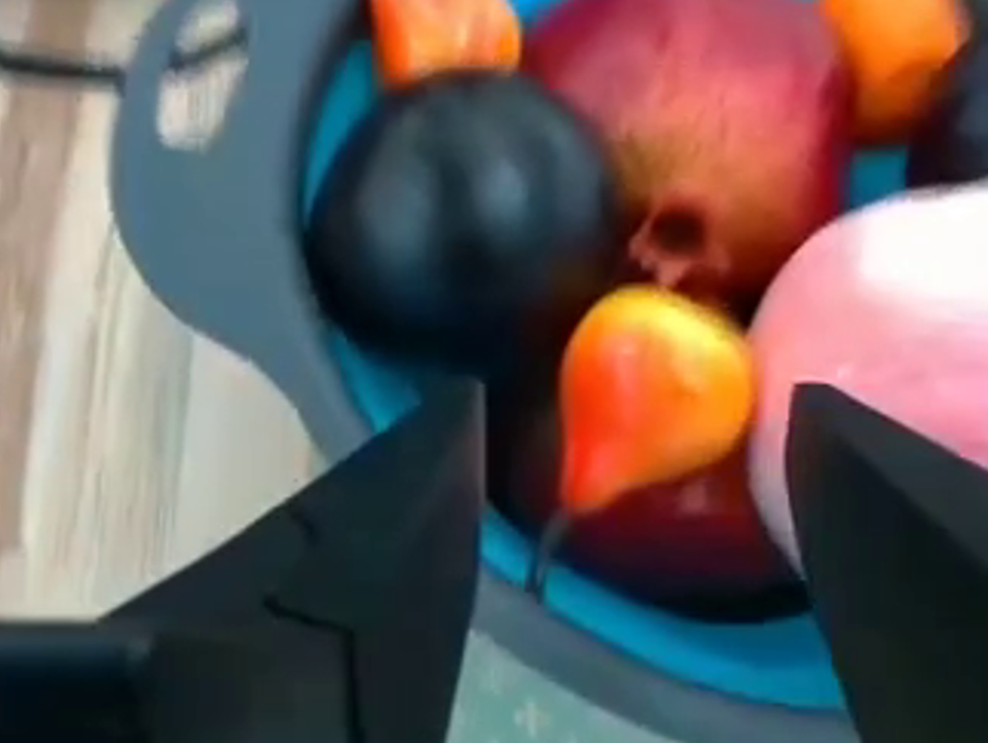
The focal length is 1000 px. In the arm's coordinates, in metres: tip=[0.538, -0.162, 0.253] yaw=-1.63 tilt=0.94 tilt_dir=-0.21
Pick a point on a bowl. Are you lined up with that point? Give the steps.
Bowl: pixel (225, 158)
Spot straight below the gripper: (549, 555)
Offset right in the image ≈ -0.057 m
Offset up in the image ≈ 0.057 m
Image right, in the arm's axes = (cos(yaw), sin(yaw)) = (cos(-1.63), sin(-1.63)) = (-0.059, -0.998)
Image up, in the arm's axes = (-sin(yaw), cos(yaw)) = (0.998, -0.059)
Move = offset right × image right + offset up × image up = -0.057 × (-0.059, -0.998) + 0.057 × (0.998, -0.059) = (0.060, 0.054) m
New position = tip + move = (0.538, -0.162) + (0.060, 0.054) = (0.598, -0.108) m
Length of the move = √(0.060² + 0.054²) = 0.081 m
Lined up (within 0.02 m)? 0.081 ≥ 0.02, so no
